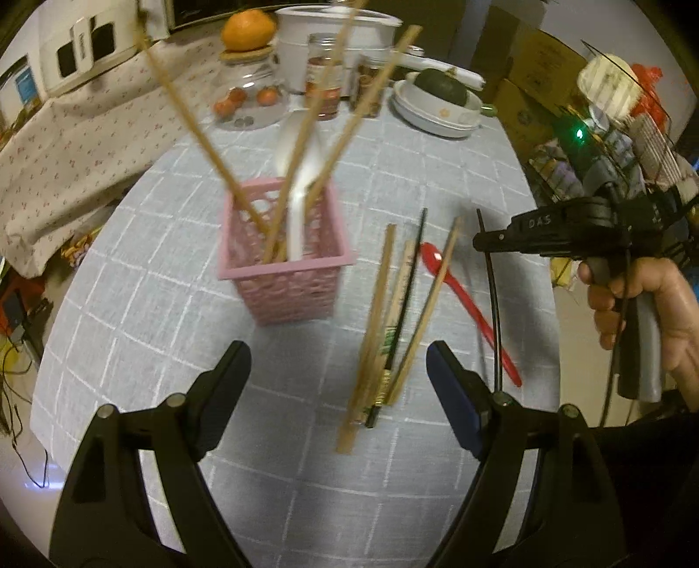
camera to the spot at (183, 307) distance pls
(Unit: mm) About 223mm
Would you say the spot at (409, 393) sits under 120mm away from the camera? No
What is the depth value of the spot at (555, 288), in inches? About 20.3in
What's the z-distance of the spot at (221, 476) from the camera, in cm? About 15.8cm
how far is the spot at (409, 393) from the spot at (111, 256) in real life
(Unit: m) About 0.355m
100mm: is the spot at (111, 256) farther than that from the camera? Yes
